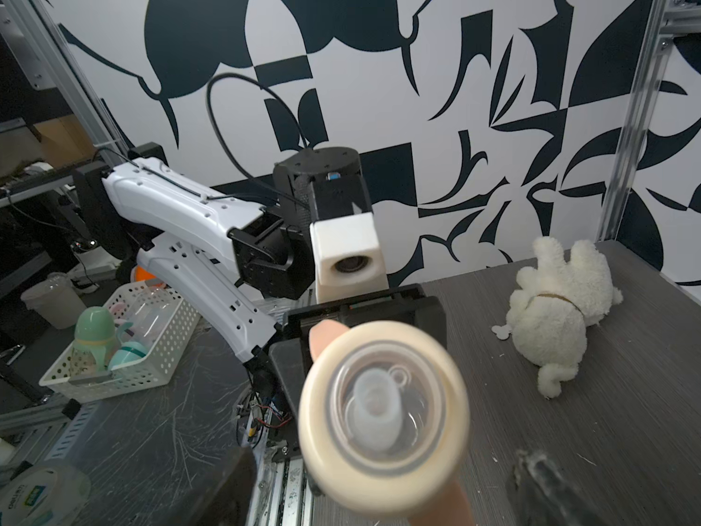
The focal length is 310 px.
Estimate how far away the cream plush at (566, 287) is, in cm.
55.1
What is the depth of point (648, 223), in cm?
68.6
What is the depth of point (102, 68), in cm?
53.6
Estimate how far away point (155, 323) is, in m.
0.71
